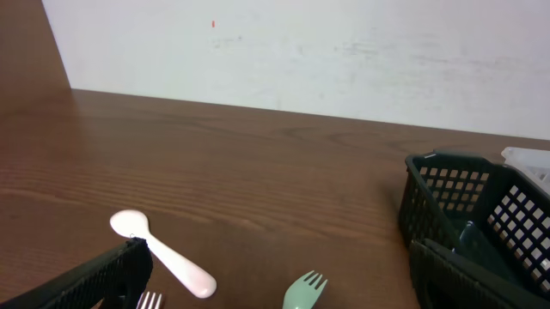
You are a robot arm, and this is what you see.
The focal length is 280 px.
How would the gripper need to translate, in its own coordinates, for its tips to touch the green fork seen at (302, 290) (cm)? 2.4 centimetres right, 14.7 centimetres down and 10.0 centimetres forward
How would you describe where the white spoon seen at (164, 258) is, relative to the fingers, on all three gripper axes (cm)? 11.2 centimetres left, 14.3 centimetres down and 13.3 centimetres forward
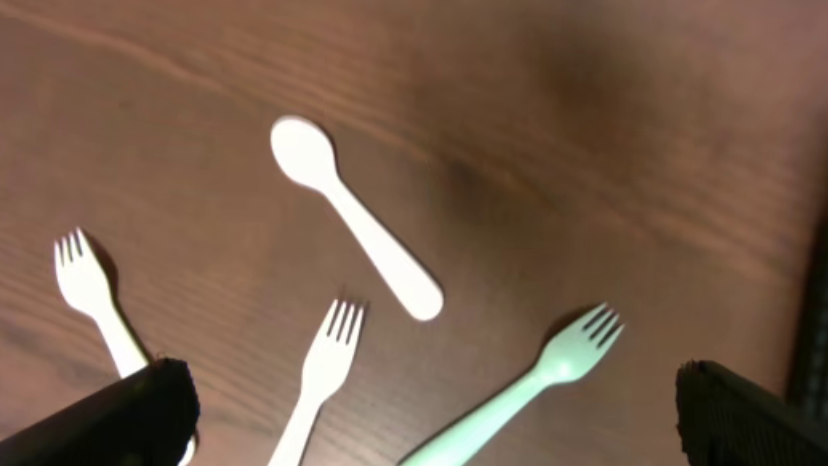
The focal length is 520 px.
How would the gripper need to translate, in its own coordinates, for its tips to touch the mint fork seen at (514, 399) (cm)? 4.8 centimetres right, 15.5 centimetres down and 14.4 centimetres forward
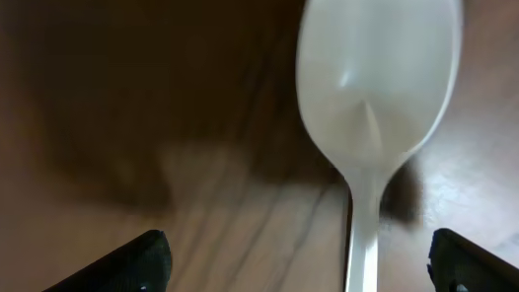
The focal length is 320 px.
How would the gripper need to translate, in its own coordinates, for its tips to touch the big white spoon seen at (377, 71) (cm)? 2.0 centimetres right, 5.4 centimetres up and 0.4 centimetres forward
